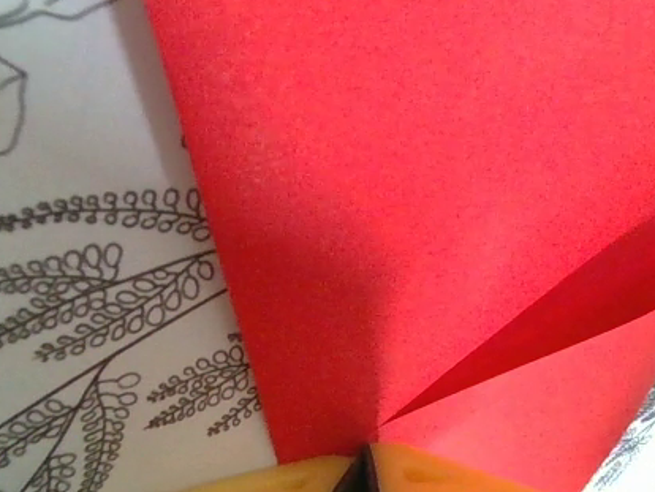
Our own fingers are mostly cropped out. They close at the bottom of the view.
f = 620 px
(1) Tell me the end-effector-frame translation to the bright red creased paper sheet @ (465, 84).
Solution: 14 mm to the right, 56 mm up, 7 mm forward
